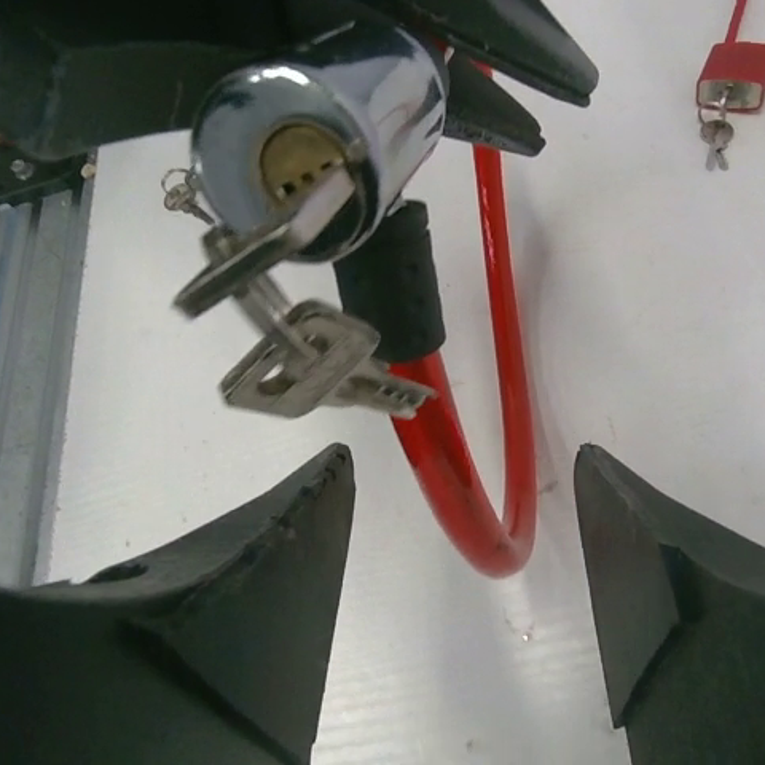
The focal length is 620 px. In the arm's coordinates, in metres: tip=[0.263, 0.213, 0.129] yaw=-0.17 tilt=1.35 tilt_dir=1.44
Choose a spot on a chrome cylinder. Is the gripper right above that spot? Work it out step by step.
Chrome cylinder: pixel (354, 99)
Spot straight below the gripper: (466, 460)
Error right in the image: about 0.005 m (measured in the arm's xy plane; from this camera angle, the point appears left of the landing spot)
Error up in the image: about 0.010 m
Image right, in the arm's axes = (cos(yaw), sin(yaw)) = (cos(-0.17), sin(-0.17)) = (0.986, -0.169)
Image up, in the arm's axes = (-sin(yaw), cos(yaw)) = (0.169, 0.986)
Move = error right * image right + error up * image up = 0.005 * (0.986, -0.169) + 0.010 * (0.169, 0.986) = (0.007, 0.009) m
Target = tip + move = (0.263, 0.213) + (0.007, 0.009) = (0.270, 0.222) m
Length of the move = sqrt(0.007^2 + 0.009^2) = 0.011 m
Lined up (within 0.02 m)? 0.011 < 0.02, so yes
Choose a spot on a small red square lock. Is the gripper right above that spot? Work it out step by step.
Small red square lock: pixel (741, 67)
Spot straight below the gripper: (466, 460)
Error right in the image: about 0.123 m
Error up in the image: about 0.235 m
Image right, in the arm's axes = (cos(yaw), sin(yaw)) = (cos(-0.17), sin(-0.17)) = (0.986, -0.169)
Image up, in the arm's axes = (-sin(yaw), cos(yaw)) = (0.169, 0.986)
Move = error right * image right + error up * image up = 0.123 * (0.986, -0.169) + 0.235 * (0.169, 0.986) = (0.161, 0.211) m
Target = tip + move = (0.263, 0.213) + (0.161, 0.211) = (0.424, 0.424) m
Length of the move = sqrt(0.161^2 + 0.211^2) = 0.265 m
Lined up (within 0.02 m)? 0.265 >= 0.02, so no
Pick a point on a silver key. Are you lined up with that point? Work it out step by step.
Silver key: pixel (716, 131)
Spot straight below the gripper: (466, 460)
Error right in the image: about 0.109 m
Error up in the image: about 0.211 m
Image right, in the arm's axes = (cos(yaw), sin(yaw)) = (cos(-0.17), sin(-0.17)) = (0.986, -0.169)
Image up, in the arm's axes = (-sin(yaw), cos(yaw)) = (0.169, 0.986)
Move = error right * image right + error up * image up = 0.109 * (0.986, -0.169) + 0.211 * (0.169, 0.986) = (0.143, 0.190) m
Target = tip + move = (0.263, 0.213) + (0.143, 0.190) = (0.406, 0.403) m
Length of the move = sqrt(0.143^2 + 0.190^2) = 0.238 m
Lined up (within 0.02 m)? 0.238 >= 0.02, so no
